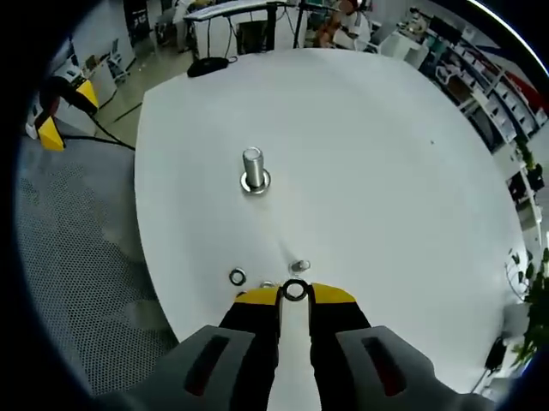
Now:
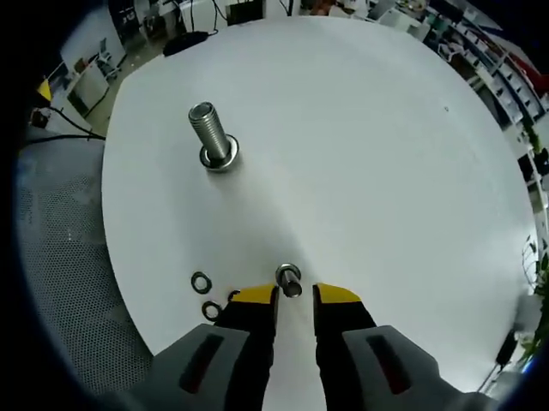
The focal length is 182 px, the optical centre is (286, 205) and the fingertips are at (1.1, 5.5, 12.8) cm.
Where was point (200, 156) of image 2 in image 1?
[240, 181]
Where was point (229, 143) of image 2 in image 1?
[263, 175]
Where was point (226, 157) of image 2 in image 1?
[261, 186]
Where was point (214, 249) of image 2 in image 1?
[250, 252]
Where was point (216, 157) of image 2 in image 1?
[254, 185]
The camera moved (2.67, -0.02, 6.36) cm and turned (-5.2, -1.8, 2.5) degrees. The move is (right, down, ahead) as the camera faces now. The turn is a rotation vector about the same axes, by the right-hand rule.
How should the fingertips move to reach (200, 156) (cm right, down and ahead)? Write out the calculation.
Same point in image 1: (240, 181)
Lens distortion: too large to triangulate
Depth by eye ≈ 14.7 cm
Right of the camera ≈ -7.8 cm
Down from the camera ≈ -4.5 cm
Offset = (right, down, depth) - fingertips = (-7.8, -4.5, 14.7) - (1.1, 5.5, 12.8) = (-8.9, -10.0, 1.9) cm
Would closing now pinch that exact spot? no
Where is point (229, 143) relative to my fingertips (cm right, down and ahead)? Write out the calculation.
Same point in image 1: (263, 175)
Lens distortion: too large to triangulate
Depth by eye ≈ 14.3 cm
Right of the camera ≈ -4.9 cm
Down from the camera ≈ -5.3 cm
Offset = (right, down, depth) - fingertips = (-4.9, -5.3, 14.3) - (1.1, 5.5, 12.8) = (-6.0, -10.8, 1.5) cm
Would closing now pinch that exact spot? no
